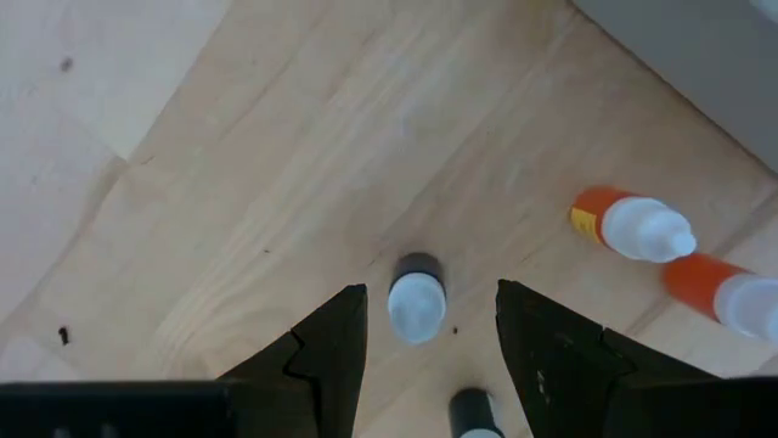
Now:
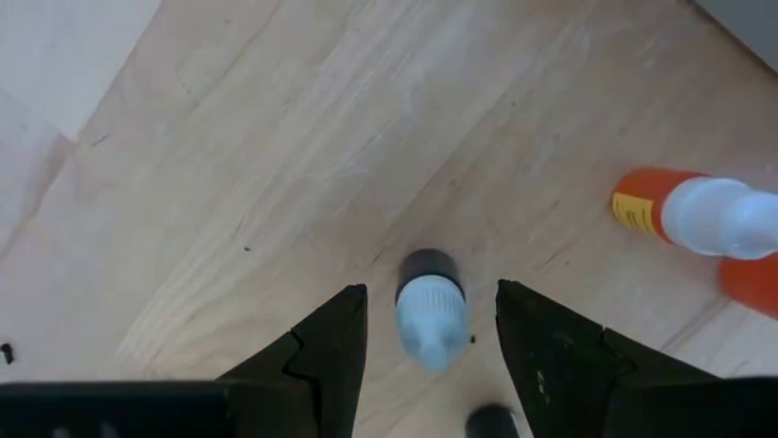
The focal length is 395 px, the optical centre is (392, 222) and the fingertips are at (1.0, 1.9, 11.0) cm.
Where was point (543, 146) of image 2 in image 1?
[514, 167]
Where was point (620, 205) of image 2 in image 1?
[575, 217]
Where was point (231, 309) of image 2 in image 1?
[252, 301]
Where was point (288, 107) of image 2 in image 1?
[302, 135]
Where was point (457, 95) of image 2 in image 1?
[442, 125]
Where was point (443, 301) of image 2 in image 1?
[424, 293]
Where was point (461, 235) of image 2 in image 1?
[445, 240]
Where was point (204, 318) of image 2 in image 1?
[229, 308]
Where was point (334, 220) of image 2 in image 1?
[339, 227]
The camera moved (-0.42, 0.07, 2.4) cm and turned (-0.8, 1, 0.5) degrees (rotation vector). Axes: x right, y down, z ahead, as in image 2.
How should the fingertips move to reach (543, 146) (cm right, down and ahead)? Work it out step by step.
In image 1: (514, 167)
Lens distortion: small
Without the rotation = (514, 167) rotated by (0.8, -1, -0.5) degrees = (506, 161)
Parallax in x = 506 - 543 = -37 px
Pixels from centre = 506 - 392 = 114 px
Depth = (focal length * move right - pixels from centre * move ahead) / parallax = (395 * (-0.42) - 114 * 2.4) / (-37) = (-165.9 - 273.6) / (-37) = -439.5 / (-37) = 11.9 cm
Right of the camera = (x - centre x) * depth / focal length = (543 - 392) * 11.9 / 395 = 4.5 cm
Down from the camera = (y - centre y) * depth / focal length = (146 - 222) * 11.9 / 395 = -2.3 cm
Offset = (right, down, depth) - fingertips = (4.5, -2.3, 11.9) - (1.0, 1.9, 11.0) = (3.5, -4.2, 0.9) cm
Between the fingers? no
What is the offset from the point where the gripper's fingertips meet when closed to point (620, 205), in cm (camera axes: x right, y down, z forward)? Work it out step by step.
In image 1: (575, 217)
Lens distortion: small
Without the rotation = (575, 217) rotated by (0.8, -1, -0.5) degrees = (567, 210)
Parallax in x = 567 - 620 = -53 px
Pixels from centre = 567 - 392 = 175 px
Depth = (focal length * move right - pixels from centre * move ahead) / parallax = (395 * (-0.42) - 175 * 2.4) / (-53) = (-165.9 - 420) / (-53) = -585.9 / (-53) = 11.1 cm
Right of the camera = (x - centre x) * depth / focal length = (620 - 392) * 11.1 / 395 = 6.4 cm
Down from the camera = (y - centre y) * depth / focal length = (205 - 222) * 11.1 / 395 = -0.5 cm
Offset = (right, down, depth) - fingertips = (6.4, -0.5, 11.1) - (1.0, 1.9, 11.0) = (5.4, -2.4, 0.1) cm
Between the fingers? no
